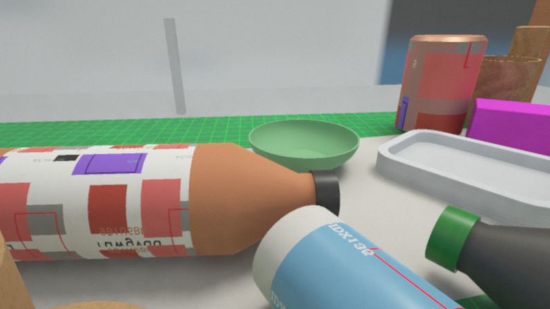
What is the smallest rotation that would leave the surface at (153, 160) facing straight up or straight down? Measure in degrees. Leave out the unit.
20

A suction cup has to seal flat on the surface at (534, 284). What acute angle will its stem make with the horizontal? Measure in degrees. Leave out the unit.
23

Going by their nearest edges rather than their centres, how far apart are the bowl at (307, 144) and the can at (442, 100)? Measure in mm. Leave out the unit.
102

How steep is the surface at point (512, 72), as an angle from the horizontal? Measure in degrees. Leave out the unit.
89

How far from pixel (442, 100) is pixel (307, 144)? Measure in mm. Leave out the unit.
155

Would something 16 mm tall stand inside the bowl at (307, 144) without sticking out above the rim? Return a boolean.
true

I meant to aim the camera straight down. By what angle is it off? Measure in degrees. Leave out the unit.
66

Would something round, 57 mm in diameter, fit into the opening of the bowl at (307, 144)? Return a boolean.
true

